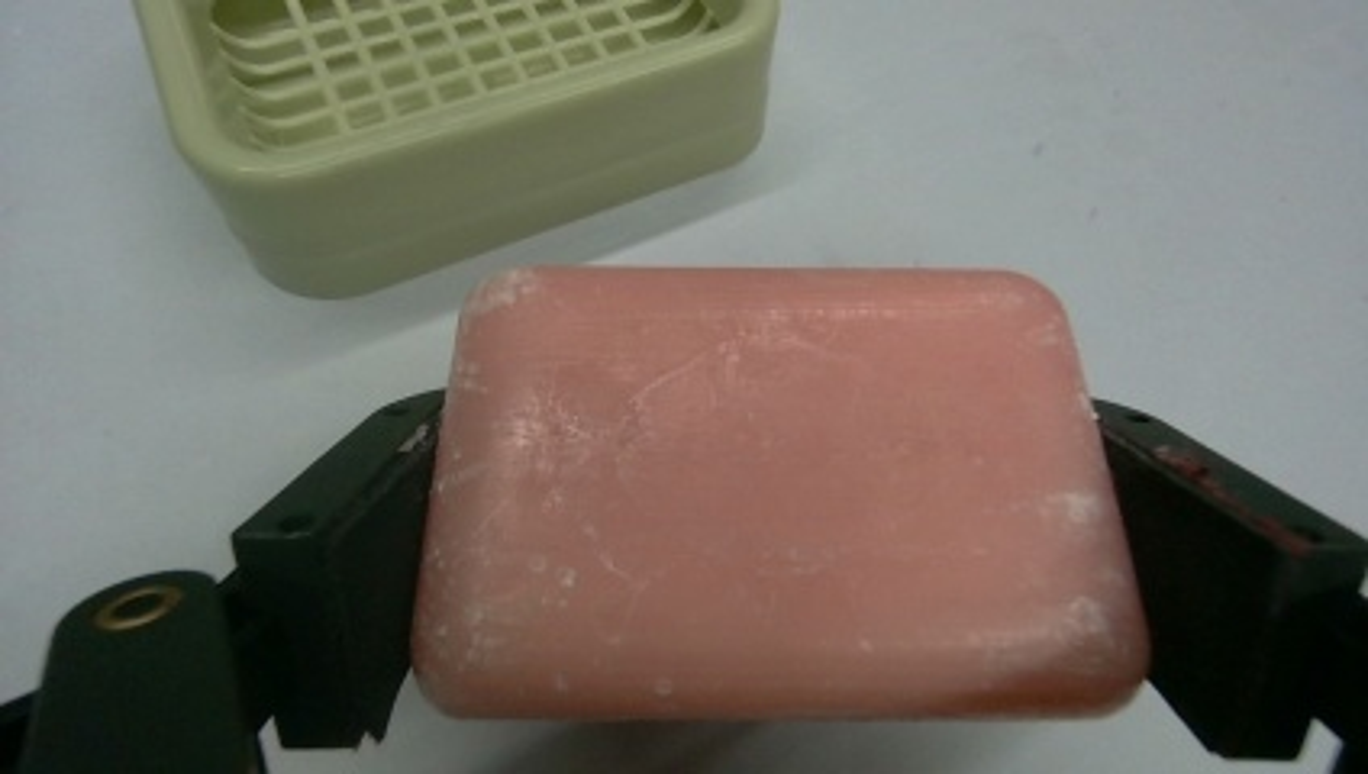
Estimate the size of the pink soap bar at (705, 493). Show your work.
Real size: about 7.2 cm
Opposite edges: (433, 493), (1111, 493)
Size in pixels = 1111 - 433 = 678 px
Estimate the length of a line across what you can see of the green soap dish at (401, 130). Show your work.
Real size: about 11.3 cm
Opposite edges: (182, 148), (750, 148)
Size in pixels = 750 - 182 = 568 px
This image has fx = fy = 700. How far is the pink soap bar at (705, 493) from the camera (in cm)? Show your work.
Depth = focal length * real size / size in pixels = 700 * 7.2 / 678 = 7.4 cm
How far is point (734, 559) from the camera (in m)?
0.069
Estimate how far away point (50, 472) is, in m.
0.126
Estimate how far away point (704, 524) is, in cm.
7.1
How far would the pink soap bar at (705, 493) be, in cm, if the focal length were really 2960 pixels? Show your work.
Depth = focal length * real size / size in pixels = 2960 * 7.2 / 678 = 31.4 cm
